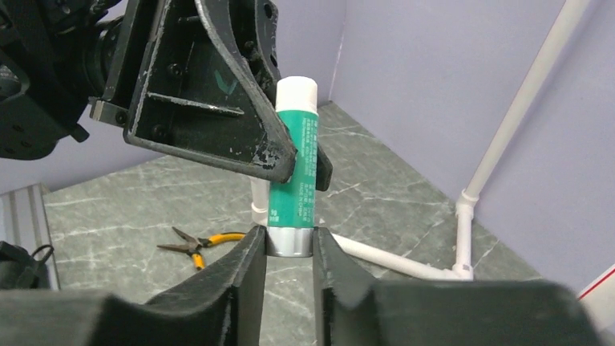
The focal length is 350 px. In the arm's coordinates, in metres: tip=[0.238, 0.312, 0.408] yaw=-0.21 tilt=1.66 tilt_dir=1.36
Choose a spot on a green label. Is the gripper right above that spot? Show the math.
Green label: pixel (292, 194)
Where the gripper would land: (291, 234)
Error right in the picture ~ 0.000 m
Error up in the picture ~ 0.004 m
Picture right, in the arm's axes = (cos(yaw), sin(yaw)) = (cos(-0.21), sin(-0.21)) = (0.978, -0.208)
Picture up, in the arm's axes = (-sin(yaw), cos(yaw)) = (0.208, 0.978)
Move = error right * picture right + error up * picture up = 0.000 * (0.978, -0.208) + 0.004 * (0.208, 0.978) = (0.001, 0.004) m
New position = tip + move = (0.238, 0.312) + (0.001, 0.004) = (0.239, 0.316) m
Length of the move = sqrt(0.001**2 + 0.004**2) = 0.004 m
Lined up (within 0.02 m)? 0.004 < 0.02, so yes
